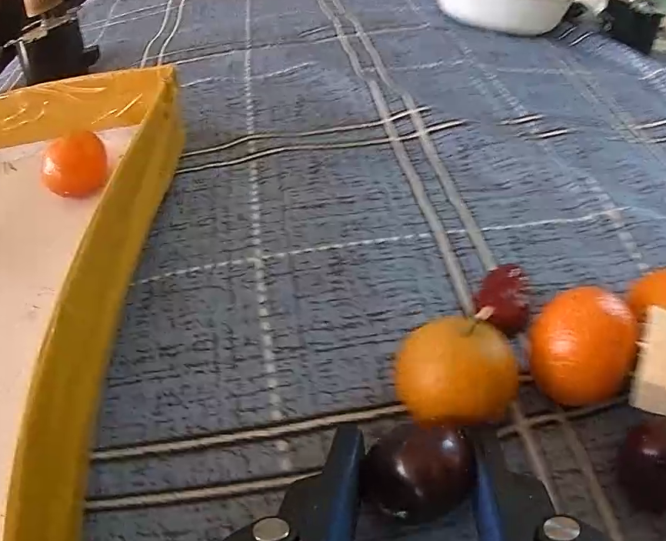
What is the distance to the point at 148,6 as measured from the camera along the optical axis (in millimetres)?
434

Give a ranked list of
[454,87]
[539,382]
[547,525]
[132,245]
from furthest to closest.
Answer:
[454,87]
[132,245]
[539,382]
[547,525]

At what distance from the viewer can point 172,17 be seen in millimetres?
402

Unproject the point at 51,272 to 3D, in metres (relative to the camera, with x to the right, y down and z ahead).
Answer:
(-0.123, -0.002, 0.179)

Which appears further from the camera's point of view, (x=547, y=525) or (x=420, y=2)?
(x=420, y=2)

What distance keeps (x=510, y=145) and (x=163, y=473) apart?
0.705ft

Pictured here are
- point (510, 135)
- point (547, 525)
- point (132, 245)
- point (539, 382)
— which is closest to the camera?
point (547, 525)

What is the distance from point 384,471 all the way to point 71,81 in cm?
25.4

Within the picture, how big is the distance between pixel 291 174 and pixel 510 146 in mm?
112

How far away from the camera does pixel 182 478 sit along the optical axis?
125 millimetres

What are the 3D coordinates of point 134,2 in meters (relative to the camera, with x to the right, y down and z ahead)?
(-0.239, -0.307, 0.448)

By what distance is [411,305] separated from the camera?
163 millimetres

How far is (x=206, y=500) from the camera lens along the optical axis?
0.394 feet

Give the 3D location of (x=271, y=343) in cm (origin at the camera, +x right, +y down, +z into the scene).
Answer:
(-2.1, 2.4, 15.6)

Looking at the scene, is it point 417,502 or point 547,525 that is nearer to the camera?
point 547,525

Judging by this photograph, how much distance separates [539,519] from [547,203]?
0.521ft

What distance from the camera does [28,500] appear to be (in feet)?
0.282

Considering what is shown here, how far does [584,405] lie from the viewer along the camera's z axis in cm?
12.2

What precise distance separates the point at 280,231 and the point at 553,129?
0.168 m

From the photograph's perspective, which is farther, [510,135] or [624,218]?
[510,135]

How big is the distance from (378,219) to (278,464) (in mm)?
107

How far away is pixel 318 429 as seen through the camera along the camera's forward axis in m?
0.134

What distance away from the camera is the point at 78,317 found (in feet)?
0.413
